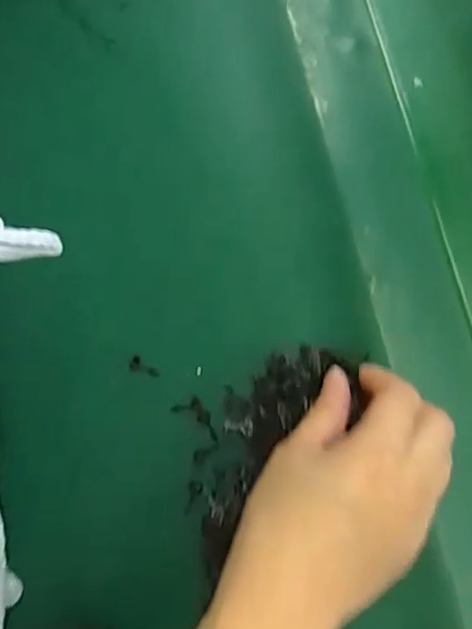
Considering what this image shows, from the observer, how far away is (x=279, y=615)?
0.253 m

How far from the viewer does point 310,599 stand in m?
0.256

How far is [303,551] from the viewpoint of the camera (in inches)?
10.16

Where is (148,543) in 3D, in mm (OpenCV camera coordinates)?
(-47, 120, 349)

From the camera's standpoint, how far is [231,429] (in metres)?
0.339

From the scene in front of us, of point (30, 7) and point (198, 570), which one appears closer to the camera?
point (198, 570)

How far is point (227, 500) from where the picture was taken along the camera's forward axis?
0.340 m

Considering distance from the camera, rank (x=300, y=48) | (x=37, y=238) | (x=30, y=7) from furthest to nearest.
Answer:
(x=30, y=7) > (x=300, y=48) > (x=37, y=238)

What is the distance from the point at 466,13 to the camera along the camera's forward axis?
339mm

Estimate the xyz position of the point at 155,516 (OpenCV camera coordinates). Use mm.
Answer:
(-43, 107, 350)

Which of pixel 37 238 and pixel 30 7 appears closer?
pixel 37 238

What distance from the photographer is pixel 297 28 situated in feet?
1.090

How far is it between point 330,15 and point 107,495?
31.1cm

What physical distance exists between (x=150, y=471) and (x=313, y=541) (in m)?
0.123

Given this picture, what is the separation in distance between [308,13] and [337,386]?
0.721 feet

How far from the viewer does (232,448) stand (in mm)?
339

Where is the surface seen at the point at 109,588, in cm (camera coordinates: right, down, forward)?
(-6.7, 14.2, 34.9)

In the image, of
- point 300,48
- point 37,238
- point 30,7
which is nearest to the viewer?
point 37,238

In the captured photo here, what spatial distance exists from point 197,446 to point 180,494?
0.027 metres

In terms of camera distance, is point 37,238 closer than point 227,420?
Yes

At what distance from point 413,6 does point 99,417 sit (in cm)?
33.1

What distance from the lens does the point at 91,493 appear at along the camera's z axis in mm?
359

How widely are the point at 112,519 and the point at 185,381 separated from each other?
86mm
